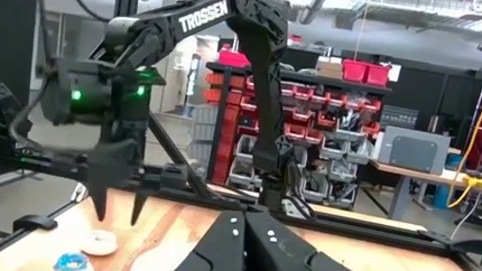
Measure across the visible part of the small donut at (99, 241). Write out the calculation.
Actual size ≈ 4.8 cm
Opposite edges: (82, 243), (117, 243)
Size in the image = 117 - 82 = 35 px
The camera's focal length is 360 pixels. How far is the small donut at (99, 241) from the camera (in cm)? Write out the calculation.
Depth = focal length * actual size / size in the image = 360 * 4.8 / 35 = 49.4 cm
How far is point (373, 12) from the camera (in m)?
4.38
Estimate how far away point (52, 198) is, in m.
2.84
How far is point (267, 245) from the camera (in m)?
0.08
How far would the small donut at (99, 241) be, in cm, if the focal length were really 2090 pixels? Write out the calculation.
Depth = focal length * actual size / size in the image = 2090 * 4.8 / 35 = 286.6 cm
